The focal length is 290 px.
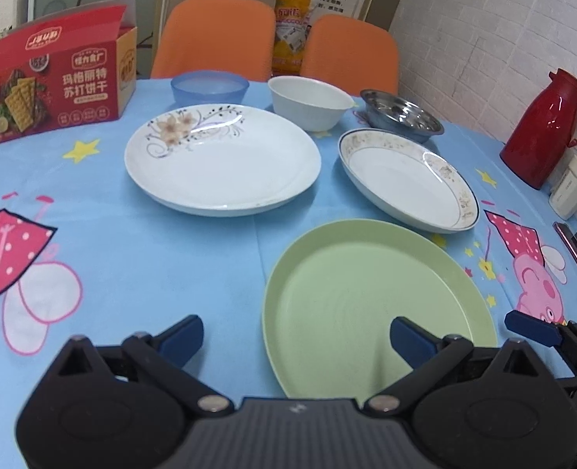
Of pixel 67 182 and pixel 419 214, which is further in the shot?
pixel 419 214

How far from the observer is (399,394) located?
0.200 feet

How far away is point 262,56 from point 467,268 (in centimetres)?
78.8

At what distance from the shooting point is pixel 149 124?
0.252 m

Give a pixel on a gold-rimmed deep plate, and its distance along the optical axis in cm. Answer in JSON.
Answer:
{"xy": [408, 182], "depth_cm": 32.0}

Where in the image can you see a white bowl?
(310, 101)

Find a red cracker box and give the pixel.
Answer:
(53, 93)

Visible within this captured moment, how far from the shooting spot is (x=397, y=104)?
430mm

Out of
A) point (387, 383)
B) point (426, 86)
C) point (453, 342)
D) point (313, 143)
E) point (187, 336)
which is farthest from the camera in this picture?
point (426, 86)

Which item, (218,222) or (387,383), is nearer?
(387,383)

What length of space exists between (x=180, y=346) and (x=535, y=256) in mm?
428

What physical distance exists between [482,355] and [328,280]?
0.133 metres

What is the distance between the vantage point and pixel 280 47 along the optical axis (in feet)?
3.398

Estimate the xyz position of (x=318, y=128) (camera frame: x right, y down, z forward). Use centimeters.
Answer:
(3.6, -13.3, 34.5)

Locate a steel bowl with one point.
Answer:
(400, 113)

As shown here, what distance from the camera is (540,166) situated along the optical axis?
17.70 inches

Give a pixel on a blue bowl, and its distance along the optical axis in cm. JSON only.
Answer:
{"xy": [210, 86], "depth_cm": 36.0}

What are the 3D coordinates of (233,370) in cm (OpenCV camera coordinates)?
(-3.1, 7.5, 14.7)

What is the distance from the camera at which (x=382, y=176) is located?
0.315 metres

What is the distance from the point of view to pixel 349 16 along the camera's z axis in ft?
3.531

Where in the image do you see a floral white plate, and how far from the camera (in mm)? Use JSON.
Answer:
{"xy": [221, 159], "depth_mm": 273}

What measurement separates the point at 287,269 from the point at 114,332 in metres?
0.119

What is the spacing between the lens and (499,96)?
617mm
